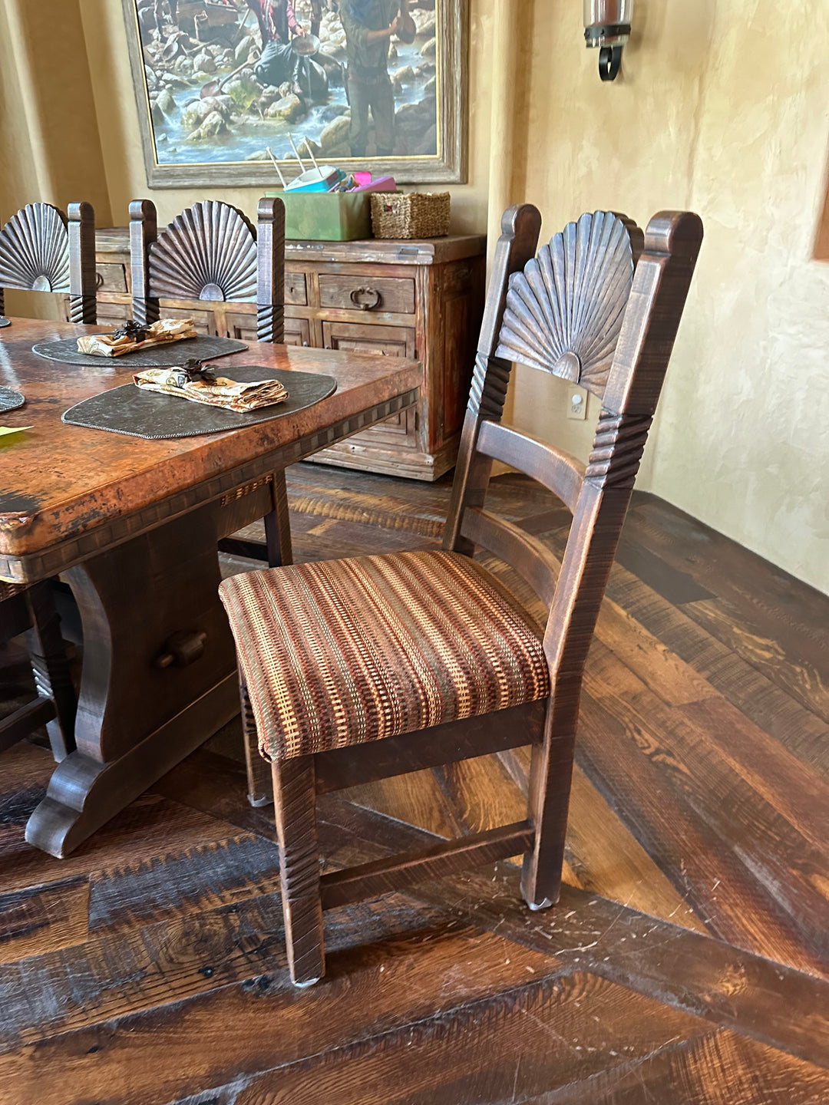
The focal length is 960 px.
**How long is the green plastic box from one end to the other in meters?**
0.39

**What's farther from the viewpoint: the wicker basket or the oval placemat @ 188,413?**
wicker basket

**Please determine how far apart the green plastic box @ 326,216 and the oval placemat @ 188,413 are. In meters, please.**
2.19

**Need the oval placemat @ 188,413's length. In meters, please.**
0.44

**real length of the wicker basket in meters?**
0.28

